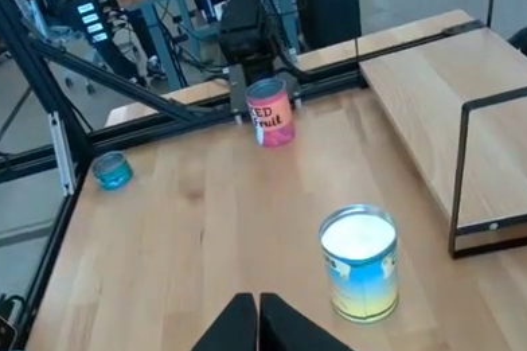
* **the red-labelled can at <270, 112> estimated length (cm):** 10.3
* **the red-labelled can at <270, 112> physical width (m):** 0.059
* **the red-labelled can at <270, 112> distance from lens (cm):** 65.7
